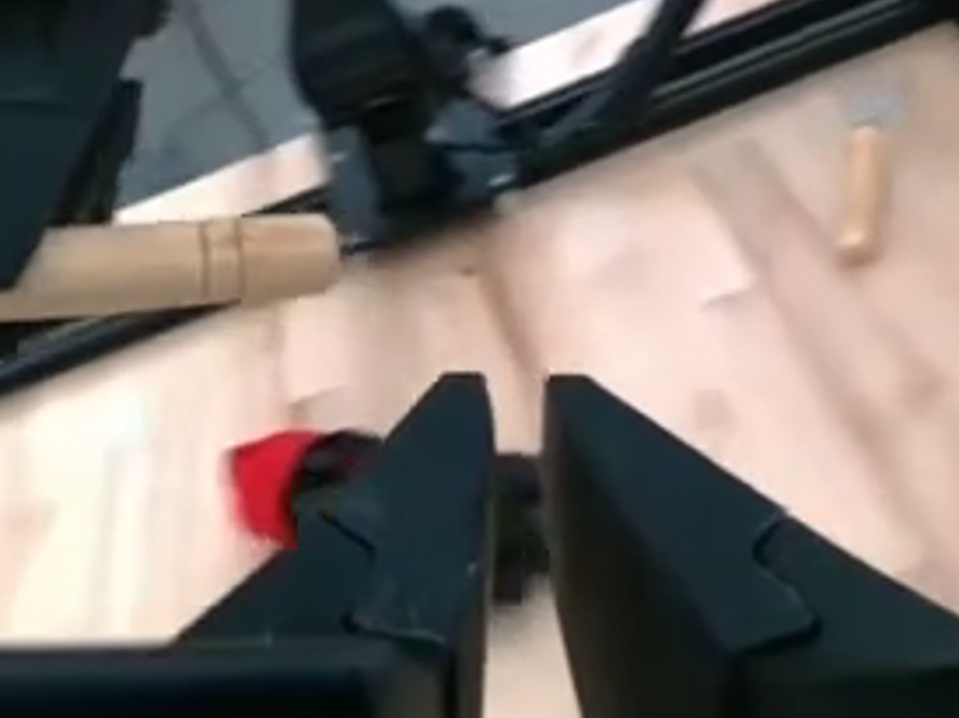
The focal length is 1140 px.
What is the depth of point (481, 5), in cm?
295.5
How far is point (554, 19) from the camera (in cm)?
274.9
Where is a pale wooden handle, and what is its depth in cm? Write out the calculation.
Position in the image: (124, 267)
Edges: (78, 227), (84, 318)
Span in pixels = √((84 − 78)² + (318 − 227)²) = 91 px
True span ≈ 1.6 cm
Distance from the camera = focal length × true span / span in pixels = 1140 × 1.6 / 91 = 20.0 cm
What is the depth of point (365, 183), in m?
0.776
